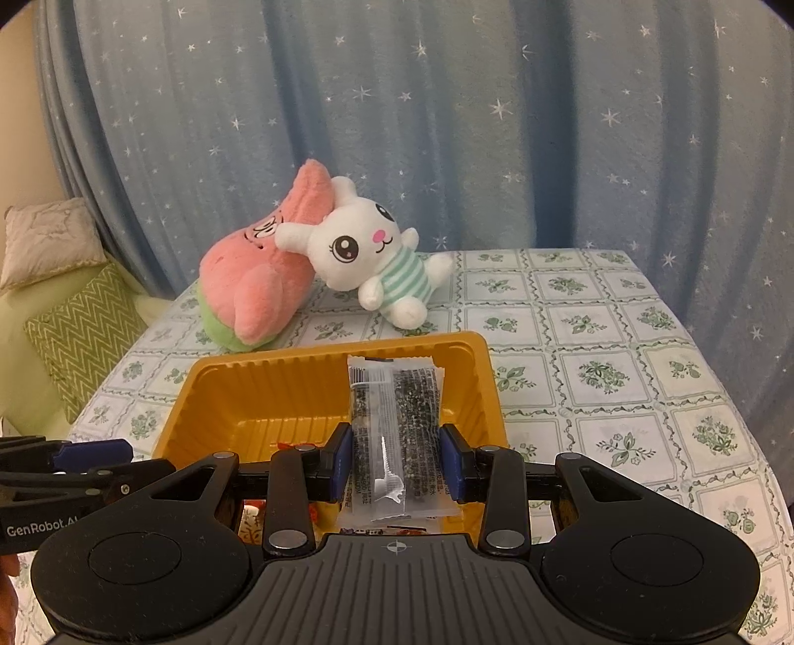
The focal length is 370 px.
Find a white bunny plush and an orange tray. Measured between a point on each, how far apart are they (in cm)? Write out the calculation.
White bunny plush: at (357, 247), depth: about 38.1 cm
Orange tray: at (243, 404), depth: about 34.2 cm
Offset across the image: about 19.4 cm
Depth offset = 38.1 - 34.2 = 3.9 cm
Total distance = sqrt(offset across the image^2 + depth offset^2) = sqrt(19.4^2 + 3.9^2) = 19.8 cm
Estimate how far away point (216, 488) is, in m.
0.070
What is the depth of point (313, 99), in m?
0.626
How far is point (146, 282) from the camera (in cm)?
113.9
